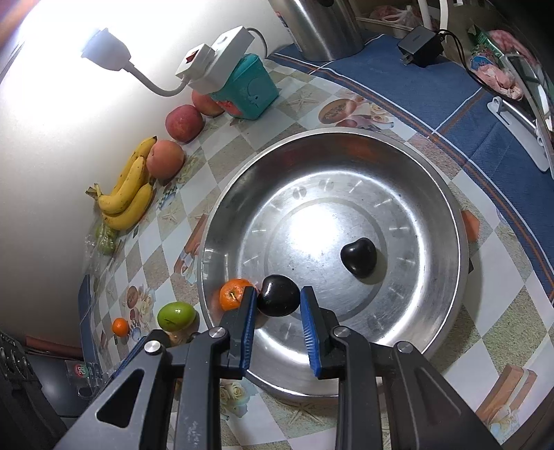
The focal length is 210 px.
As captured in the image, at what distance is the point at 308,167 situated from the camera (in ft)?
0.666

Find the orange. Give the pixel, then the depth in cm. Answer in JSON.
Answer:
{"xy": [233, 293], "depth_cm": 17.7}

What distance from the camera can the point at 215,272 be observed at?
0.669 ft

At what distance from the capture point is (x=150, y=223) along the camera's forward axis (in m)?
0.331

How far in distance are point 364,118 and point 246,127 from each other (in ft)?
0.557

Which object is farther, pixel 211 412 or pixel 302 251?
pixel 302 251

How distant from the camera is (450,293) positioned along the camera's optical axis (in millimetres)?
100

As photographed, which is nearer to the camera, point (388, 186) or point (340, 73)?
point (388, 186)

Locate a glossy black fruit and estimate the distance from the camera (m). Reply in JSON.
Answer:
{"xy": [279, 296], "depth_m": 0.122}

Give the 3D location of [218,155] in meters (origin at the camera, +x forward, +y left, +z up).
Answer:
(0.289, 0.085, 0.122)

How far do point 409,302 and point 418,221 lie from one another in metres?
0.064

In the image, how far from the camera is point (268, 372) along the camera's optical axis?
0.484 ft

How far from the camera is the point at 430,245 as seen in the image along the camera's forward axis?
132 millimetres

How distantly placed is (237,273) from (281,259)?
0.049 metres

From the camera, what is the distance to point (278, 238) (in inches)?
8.09

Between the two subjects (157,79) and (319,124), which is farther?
(157,79)

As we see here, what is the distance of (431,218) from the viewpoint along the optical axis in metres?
0.131

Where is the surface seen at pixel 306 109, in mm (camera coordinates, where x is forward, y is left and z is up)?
(238, -40, 167)

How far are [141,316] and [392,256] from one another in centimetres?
36.4

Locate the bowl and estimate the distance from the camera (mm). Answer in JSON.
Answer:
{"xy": [447, 249], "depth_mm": 114}
